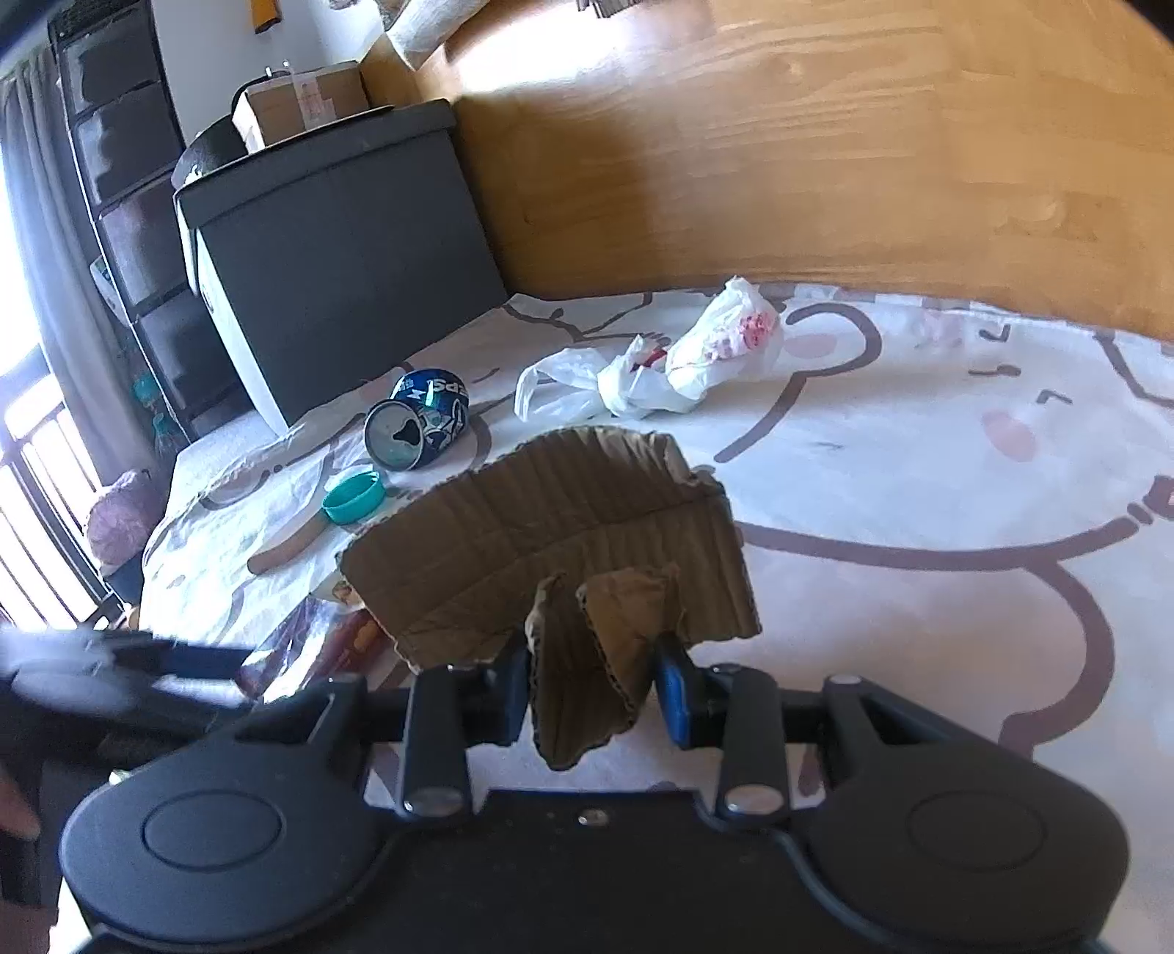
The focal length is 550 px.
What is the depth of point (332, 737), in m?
0.067
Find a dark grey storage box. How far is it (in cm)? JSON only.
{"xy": [336, 249], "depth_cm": 54.1}
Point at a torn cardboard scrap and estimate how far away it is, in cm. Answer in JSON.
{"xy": [532, 534], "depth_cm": 14.8}
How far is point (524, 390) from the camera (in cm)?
36.3
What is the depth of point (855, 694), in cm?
8.1
